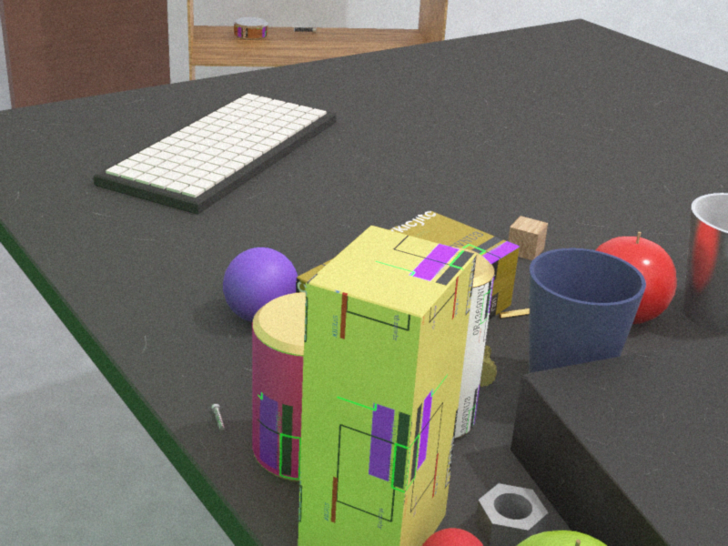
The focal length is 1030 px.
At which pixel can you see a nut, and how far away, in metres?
(511, 507), 0.673 metres

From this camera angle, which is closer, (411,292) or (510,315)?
(411,292)

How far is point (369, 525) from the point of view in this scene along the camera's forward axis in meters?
0.60

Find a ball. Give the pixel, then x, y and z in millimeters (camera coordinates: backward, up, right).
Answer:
[257,280], at (-828, -6, -85)

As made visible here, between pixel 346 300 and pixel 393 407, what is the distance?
0.212 ft

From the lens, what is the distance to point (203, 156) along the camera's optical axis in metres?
1.12

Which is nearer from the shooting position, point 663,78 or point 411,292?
point 411,292

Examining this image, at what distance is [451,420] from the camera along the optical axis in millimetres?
626

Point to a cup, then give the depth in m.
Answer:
(578, 321), 0.732 m

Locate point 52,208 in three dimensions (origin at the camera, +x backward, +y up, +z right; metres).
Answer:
(-1.031, 0.064, -0.311)

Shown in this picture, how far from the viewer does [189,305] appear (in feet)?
2.91

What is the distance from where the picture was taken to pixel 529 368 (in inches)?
31.53

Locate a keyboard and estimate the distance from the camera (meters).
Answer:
[215,153], 1.131 meters

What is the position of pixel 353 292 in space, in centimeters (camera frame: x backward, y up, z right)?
(-53.4, -1.0, -0.5)

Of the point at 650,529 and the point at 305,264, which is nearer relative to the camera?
the point at 650,529

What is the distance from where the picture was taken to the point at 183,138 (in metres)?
1.16

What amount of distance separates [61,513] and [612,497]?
1329 millimetres

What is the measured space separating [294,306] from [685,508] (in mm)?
272

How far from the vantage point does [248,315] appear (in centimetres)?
84.1

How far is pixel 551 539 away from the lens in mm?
560

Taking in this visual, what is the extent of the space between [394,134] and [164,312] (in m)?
0.48
